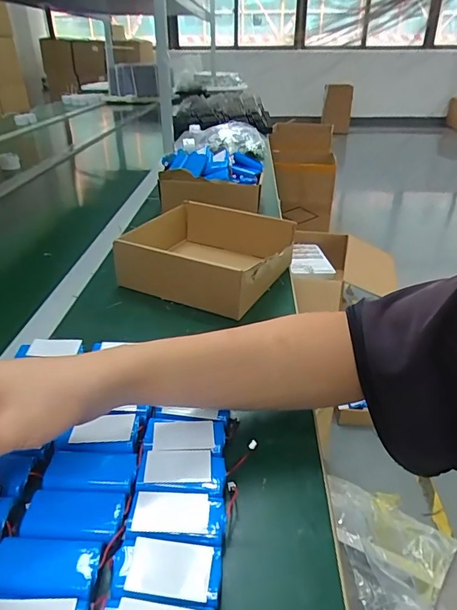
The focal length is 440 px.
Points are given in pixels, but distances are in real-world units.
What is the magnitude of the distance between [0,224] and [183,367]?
3.432ft

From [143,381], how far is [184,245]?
0.450 m

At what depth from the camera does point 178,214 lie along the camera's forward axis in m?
0.701

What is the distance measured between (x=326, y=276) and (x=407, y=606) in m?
1.089

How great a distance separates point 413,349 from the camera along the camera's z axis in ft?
1.072

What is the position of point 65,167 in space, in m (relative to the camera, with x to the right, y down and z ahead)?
(-0.477, -0.401, 1.288)

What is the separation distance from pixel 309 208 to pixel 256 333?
1.954 metres

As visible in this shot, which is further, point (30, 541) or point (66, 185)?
point (66, 185)

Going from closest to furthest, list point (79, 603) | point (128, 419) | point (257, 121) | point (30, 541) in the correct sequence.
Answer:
1. point (79, 603)
2. point (30, 541)
3. point (128, 419)
4. point (257, 121)

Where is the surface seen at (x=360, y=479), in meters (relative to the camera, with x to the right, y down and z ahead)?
(0.332, 0.439, 1.109)

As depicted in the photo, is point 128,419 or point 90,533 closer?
point 90,533

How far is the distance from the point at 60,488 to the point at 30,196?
101.8 centimetres

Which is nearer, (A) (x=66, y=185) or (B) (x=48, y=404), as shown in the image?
(B) (x=48, y=404)

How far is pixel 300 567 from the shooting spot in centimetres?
30.0

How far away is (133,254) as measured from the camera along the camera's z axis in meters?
0.582

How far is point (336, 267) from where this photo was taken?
71.22 inches

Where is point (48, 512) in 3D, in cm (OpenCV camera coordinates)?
(-12.7, 14.6, 31.1)

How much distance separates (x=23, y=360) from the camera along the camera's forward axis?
1.018ft

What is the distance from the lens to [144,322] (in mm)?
571

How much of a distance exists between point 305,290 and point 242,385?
125.3 cm

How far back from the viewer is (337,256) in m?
1.809

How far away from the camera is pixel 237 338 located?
0.359 metres

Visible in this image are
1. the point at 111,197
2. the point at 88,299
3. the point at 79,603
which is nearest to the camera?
the point at 79,603
